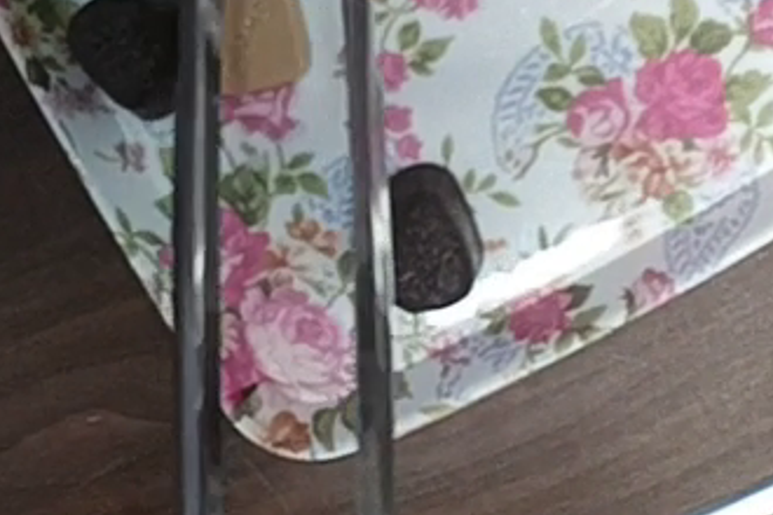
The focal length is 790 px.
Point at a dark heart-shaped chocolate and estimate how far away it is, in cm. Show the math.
Position in the image: (436, 239)
Opposite edges: (432, 164), (440, 306)
Size in the image = √((440 − 432)² + (306 − 164)²) = 142 px
Actual size ≈ 3.3 cm
Distance = focal length × actual size / size in the image = 790 × 3.3 / 142 = 18.4 cm
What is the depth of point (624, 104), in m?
0.175
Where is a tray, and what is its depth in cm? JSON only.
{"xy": [666, 15], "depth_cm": 16.9}
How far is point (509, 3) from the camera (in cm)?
17.6
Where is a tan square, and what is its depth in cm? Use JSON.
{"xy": [265, 40], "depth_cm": 17.9}
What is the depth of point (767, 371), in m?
0.185
